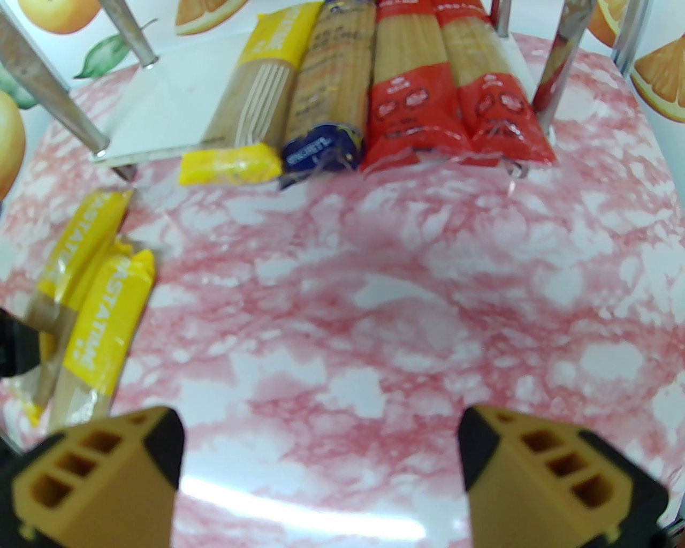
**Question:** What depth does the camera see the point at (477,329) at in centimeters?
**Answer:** 26.7 centimeters.

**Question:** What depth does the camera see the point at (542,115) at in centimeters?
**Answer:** 22.5 centimeters.

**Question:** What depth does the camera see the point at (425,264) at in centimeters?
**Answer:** 29.6 centimeters.

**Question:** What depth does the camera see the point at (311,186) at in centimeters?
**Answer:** 34.6 centimeters.

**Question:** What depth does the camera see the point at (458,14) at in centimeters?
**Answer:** 27.8 centimeters.

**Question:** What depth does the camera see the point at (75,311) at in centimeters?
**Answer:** 31.0 centimeters.

